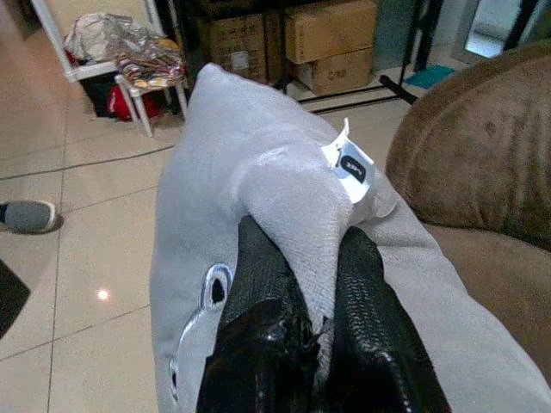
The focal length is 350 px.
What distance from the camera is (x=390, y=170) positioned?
2.174 ft

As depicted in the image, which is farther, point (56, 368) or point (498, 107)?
point (56, 368)

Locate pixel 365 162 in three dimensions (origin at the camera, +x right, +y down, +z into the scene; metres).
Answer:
(0.025, -0.011, 0.097)

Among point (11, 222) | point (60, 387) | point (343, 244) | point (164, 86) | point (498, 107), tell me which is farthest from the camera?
point (164, 86)

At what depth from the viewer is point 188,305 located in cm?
13.8

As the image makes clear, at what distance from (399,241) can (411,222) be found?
0.046ft

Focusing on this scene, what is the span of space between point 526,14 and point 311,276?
3.629 feet

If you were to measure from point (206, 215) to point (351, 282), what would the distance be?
7.7 cm

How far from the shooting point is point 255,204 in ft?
0.26

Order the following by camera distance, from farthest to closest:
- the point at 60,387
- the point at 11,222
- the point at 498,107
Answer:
the point at 11,222, the point at 60,387, the point at 498,107

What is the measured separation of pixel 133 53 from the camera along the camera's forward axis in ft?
4.76

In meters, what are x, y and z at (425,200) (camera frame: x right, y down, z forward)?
(0.276, -0.003, 0.640)

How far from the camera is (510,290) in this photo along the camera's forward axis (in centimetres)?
54.9

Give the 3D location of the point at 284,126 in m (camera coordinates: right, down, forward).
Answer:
(0.003, -0.031, 0.140)

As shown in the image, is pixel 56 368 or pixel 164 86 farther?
pixel 164 86

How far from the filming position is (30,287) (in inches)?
43.36

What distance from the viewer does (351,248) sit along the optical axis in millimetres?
69

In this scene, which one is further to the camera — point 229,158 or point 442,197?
point 442,197

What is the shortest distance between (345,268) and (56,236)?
1.43m

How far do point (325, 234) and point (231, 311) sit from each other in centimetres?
2.2

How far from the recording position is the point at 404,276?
0.427 ft

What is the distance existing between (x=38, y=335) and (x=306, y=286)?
1210mm

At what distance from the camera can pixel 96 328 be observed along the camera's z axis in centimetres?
99.1
